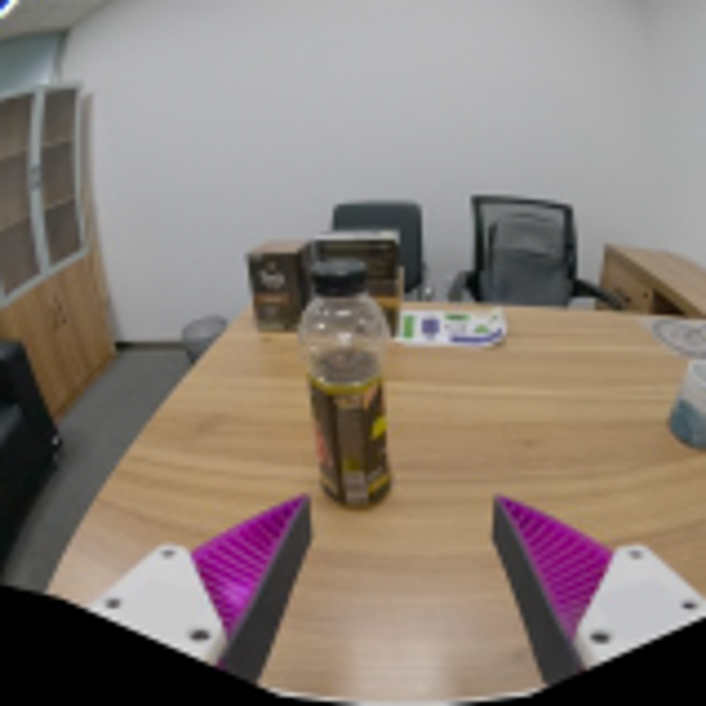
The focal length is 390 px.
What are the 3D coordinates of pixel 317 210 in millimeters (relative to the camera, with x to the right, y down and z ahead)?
(-179, -656, 1717)

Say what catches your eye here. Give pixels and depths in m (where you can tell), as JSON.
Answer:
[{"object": "wooden table", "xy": [441, 464], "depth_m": 0.400}, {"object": "clear bottle", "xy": [344, 401]}, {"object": "brown box", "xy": [281, 286], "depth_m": 0.664}, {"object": "wooden cabinet", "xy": [51, 241]}]

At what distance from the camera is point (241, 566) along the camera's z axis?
10.0cm

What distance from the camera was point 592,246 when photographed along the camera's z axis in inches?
61.63

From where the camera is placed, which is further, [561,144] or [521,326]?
[561,144]

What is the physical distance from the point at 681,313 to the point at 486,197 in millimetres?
853

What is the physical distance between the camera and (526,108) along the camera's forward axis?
1.344 m

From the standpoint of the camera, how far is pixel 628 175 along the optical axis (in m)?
1.366

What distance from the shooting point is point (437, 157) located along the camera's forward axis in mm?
1527

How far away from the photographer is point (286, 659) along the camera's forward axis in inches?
8.64

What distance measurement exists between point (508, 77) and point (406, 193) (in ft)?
2.441

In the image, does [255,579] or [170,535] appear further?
[170,535]

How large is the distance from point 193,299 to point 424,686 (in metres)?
2.126

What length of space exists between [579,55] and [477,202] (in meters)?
1.003

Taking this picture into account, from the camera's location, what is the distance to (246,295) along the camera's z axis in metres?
1.960

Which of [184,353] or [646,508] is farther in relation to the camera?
[184,353]

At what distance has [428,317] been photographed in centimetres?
72.9

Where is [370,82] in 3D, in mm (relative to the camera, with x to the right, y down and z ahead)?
(34, -1196, 1407)
